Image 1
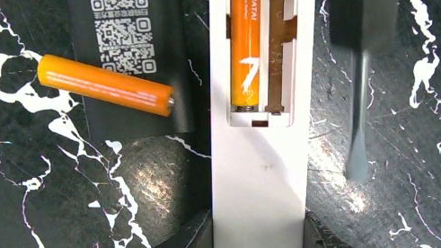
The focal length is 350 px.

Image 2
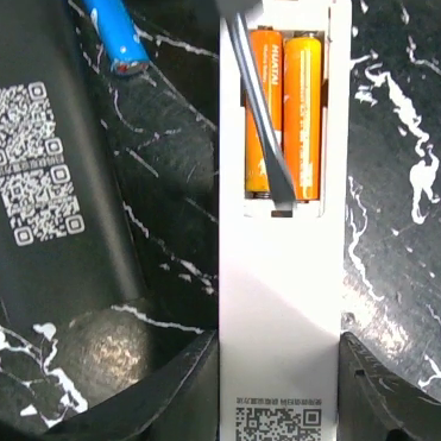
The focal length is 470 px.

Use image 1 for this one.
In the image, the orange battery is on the left.
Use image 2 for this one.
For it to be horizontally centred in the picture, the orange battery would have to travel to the left.
